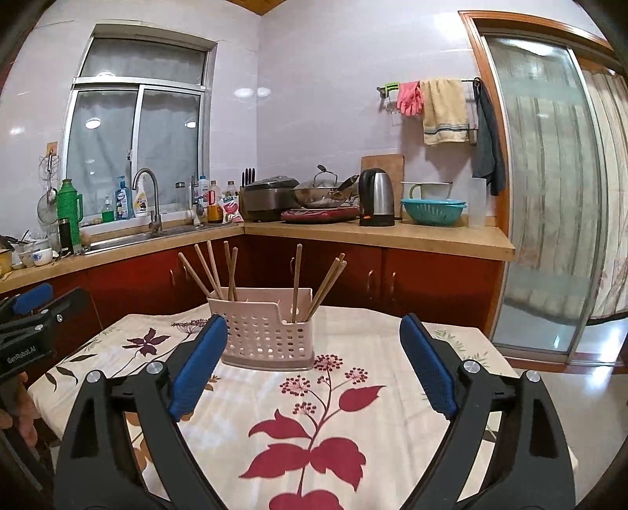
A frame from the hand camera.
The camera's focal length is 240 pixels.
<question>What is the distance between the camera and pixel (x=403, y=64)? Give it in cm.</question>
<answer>100.6 cm</answer>
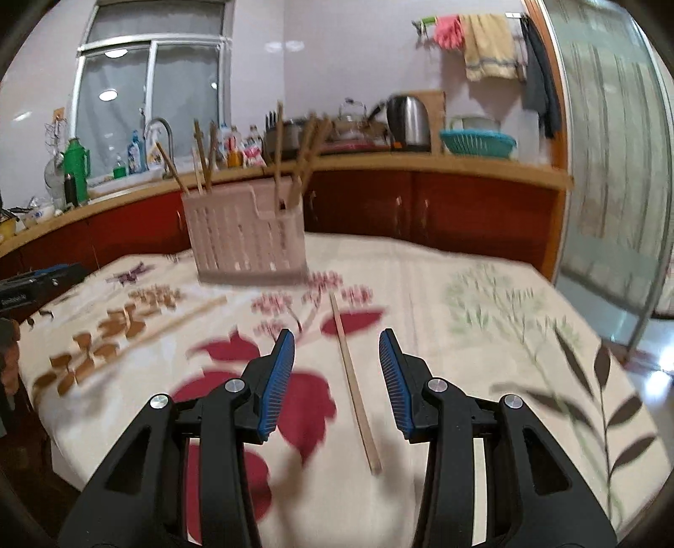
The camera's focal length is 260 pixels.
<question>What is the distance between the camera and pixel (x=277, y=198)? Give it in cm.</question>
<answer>33.5 cm</answer>
